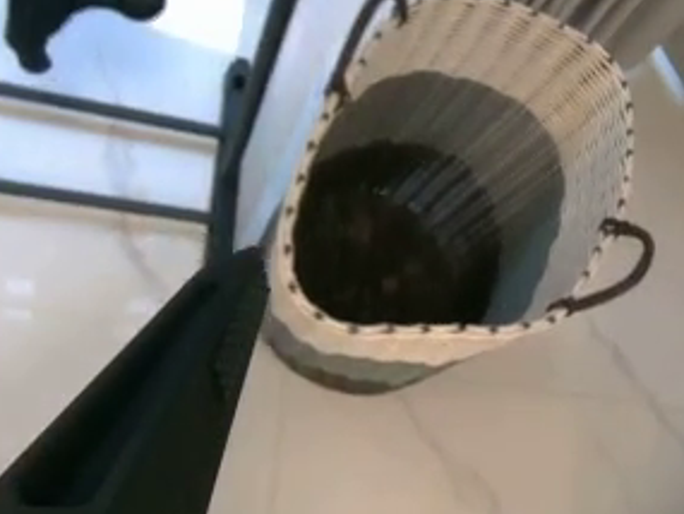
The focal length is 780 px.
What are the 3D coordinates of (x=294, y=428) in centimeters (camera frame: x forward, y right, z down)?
(114.3, -6.5, 24.8)

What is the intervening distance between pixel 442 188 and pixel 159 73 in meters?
0.471

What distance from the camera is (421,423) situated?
1.194 meters

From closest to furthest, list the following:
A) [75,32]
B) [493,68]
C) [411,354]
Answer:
[411,354] → [493,68] → [75,32]

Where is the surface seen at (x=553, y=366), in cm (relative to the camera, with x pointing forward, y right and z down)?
(129.4, 36.3, 18.8)

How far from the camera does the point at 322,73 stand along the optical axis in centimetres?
137.1

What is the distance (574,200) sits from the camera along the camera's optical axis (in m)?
1.015

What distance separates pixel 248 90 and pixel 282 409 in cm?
45.0

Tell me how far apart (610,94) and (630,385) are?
585 mm

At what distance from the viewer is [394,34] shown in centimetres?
87.1

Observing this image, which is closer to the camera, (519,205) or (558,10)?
(519,205)

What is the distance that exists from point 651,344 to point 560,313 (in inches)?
26.79

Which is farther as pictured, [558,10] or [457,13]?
[558,10]

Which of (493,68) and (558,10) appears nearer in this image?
(493,68)

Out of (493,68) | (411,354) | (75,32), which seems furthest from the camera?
(75,32)

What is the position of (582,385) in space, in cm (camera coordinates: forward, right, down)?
(129.5, 41.6, 22.4)

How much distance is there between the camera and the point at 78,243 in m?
1.166

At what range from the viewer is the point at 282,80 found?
1.342 metres

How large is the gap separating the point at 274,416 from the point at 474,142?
0.498 metres

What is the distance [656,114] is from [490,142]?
64.2 centimetres

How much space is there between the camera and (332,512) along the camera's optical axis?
111.3 centimetres

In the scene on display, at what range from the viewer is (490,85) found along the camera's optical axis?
105.8cm

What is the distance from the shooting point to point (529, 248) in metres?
1.097
